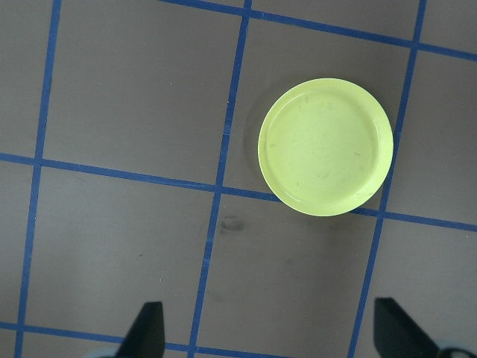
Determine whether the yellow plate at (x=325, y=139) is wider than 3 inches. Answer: Yes.
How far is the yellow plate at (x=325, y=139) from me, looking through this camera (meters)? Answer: 0.474 meters.
